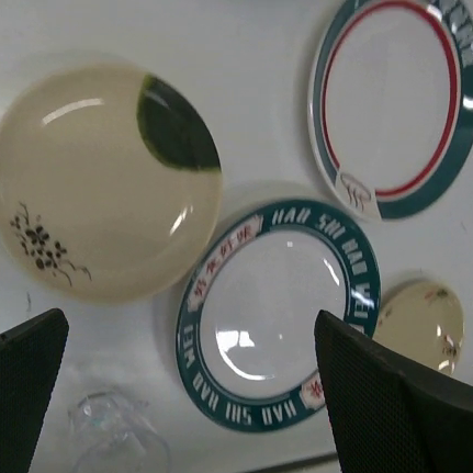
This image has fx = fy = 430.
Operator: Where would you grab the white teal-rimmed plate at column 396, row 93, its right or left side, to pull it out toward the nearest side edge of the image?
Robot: right
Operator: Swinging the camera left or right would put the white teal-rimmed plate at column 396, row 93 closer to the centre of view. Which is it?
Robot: right
